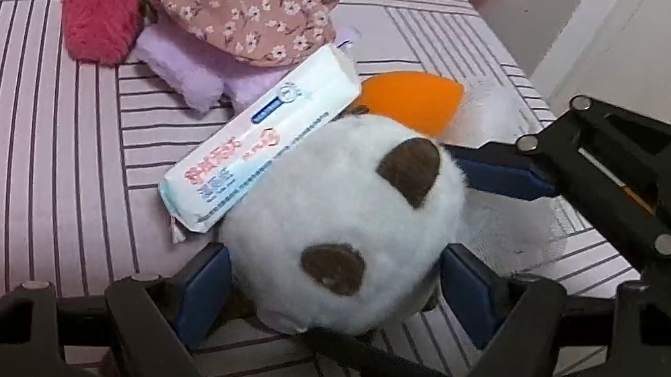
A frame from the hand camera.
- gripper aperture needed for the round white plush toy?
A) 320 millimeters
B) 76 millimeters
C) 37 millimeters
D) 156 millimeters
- B
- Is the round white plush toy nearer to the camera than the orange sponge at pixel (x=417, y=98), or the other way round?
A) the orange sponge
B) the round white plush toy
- B
